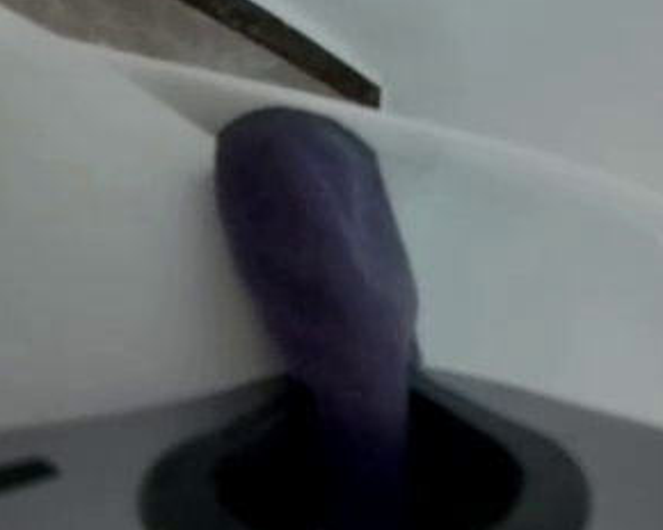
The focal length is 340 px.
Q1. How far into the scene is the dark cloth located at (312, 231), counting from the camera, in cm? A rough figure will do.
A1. 10 cm

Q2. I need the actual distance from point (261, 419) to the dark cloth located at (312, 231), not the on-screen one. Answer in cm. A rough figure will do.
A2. 5 cm

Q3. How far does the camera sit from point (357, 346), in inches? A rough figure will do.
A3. 4 in

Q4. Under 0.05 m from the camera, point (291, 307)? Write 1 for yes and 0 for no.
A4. 0

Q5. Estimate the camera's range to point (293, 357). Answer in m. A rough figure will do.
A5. 0.10 m

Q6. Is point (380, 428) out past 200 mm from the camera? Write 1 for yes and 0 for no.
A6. 0

